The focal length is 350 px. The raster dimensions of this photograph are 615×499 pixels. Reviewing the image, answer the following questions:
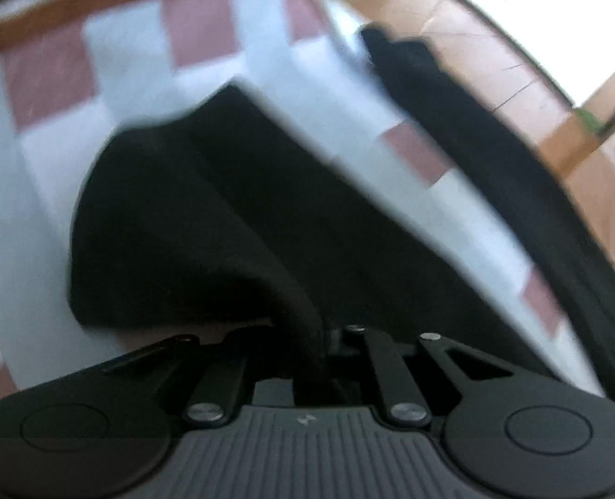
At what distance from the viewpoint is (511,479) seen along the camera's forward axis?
0.041 m

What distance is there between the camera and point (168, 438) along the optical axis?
54 millimetres

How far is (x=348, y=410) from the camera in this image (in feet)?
0.214

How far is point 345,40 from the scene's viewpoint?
33.7cm

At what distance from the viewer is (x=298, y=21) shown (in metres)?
0.294

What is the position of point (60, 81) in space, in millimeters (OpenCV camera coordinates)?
(-168, -114, 171)

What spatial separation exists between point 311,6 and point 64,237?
0.319 m

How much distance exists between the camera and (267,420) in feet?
0.204

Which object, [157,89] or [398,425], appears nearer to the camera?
[398,425]

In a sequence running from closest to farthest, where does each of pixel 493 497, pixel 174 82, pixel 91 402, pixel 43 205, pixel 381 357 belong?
pixel 493 497, pixel 91 402, pixel 381 357, pixel 43 205, pixel 174 82

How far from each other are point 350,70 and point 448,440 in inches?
13.89

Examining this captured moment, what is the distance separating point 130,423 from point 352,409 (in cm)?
4.5

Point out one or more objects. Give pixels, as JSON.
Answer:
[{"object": "cardboard box", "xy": [578, 141]}, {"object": "black garment", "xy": [509, 167]}]

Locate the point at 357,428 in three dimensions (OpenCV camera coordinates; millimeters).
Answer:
(9, 34, 59)

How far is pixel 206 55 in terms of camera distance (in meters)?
0.242

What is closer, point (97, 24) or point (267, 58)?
point (97, 24)

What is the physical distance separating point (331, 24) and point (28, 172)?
0.330 meters

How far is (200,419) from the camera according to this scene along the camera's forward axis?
60 mm
